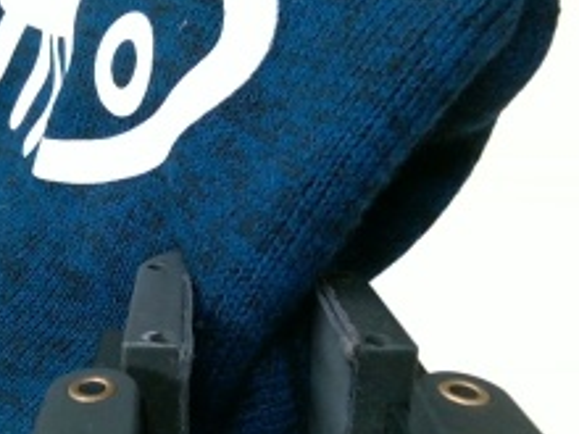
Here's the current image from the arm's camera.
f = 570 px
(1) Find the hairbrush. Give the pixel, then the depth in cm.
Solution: This photo doesn't show any hairbrush.
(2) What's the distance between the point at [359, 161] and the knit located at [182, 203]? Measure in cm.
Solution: roughly 3.0 centimetres
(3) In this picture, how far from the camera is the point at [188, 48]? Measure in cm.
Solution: Roughly 9.8 centimetres from the viewpoint.
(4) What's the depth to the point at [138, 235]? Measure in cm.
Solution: 9.9 centimetres, roughly.
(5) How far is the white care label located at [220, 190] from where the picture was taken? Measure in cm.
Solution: I don't see the white care label anywhere in the frame.
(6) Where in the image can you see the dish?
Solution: I can't see the dish here.
